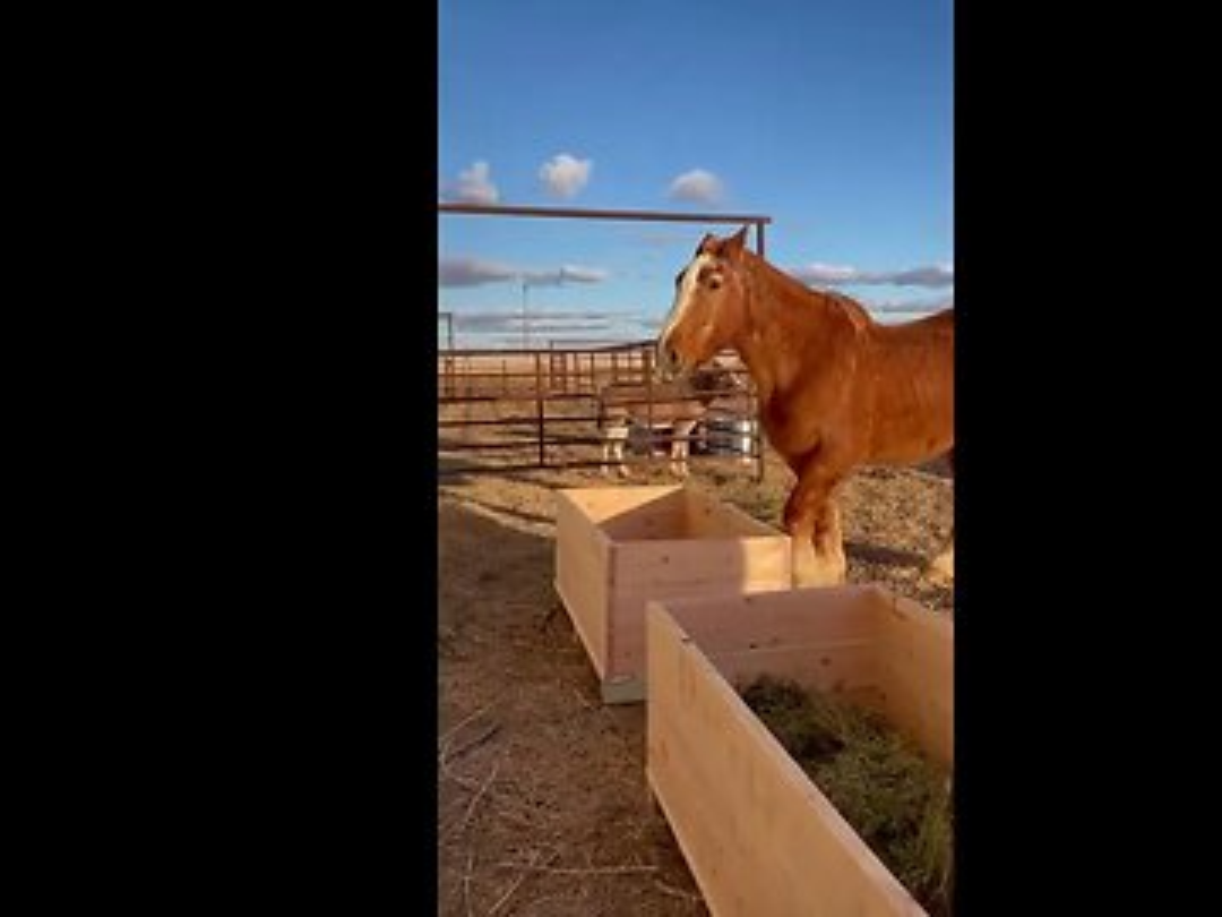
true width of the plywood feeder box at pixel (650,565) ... 0.91 m
